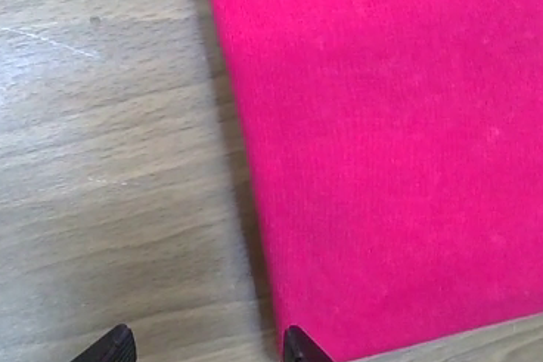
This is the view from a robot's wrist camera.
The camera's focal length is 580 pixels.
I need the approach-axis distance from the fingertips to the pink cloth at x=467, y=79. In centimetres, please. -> Approx. 8.2 centimeters.
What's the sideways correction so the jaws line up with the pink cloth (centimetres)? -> Right 8.2 centimeters.
